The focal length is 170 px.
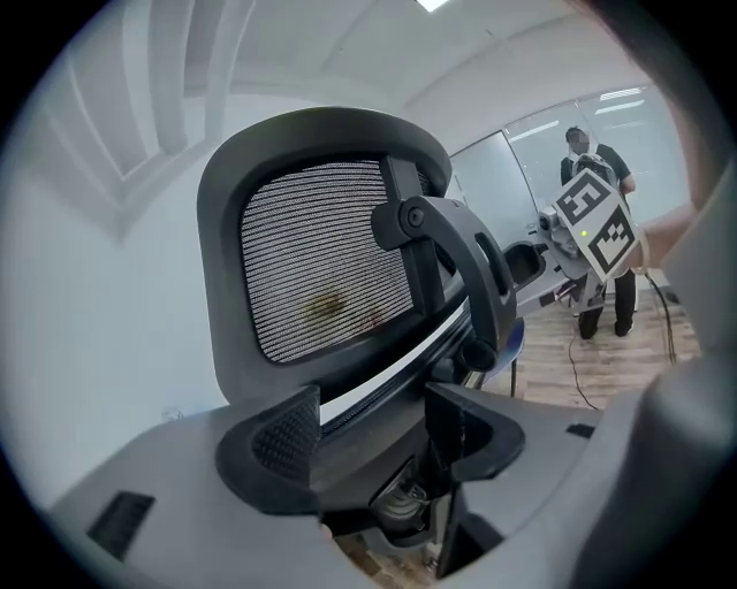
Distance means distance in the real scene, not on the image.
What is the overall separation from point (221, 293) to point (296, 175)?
8.3 centimetres

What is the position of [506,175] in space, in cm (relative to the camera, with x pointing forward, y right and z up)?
(161.1, 174.7, 154.1)

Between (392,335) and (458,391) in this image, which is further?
(392,335)

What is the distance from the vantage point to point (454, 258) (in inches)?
4.05

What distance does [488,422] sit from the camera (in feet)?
0.14

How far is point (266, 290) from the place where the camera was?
9.1 cm

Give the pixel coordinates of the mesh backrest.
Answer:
(328,269)

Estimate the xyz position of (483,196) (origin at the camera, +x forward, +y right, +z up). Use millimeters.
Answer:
(1925, 1544, 1355)

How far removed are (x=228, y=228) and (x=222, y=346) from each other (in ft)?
0.21

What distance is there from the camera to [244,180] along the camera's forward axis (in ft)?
0.24

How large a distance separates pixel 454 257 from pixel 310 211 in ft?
0.31

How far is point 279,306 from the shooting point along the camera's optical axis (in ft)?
0.31

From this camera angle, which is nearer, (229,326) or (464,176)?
(229,326)

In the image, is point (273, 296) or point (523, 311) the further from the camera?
point (523, 311)

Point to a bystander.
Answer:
[624, 301]

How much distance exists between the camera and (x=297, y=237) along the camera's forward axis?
0.10 meters

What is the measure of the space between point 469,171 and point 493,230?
0.89 metres

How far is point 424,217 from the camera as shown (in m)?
0.10

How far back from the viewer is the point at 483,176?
1816 millimetres
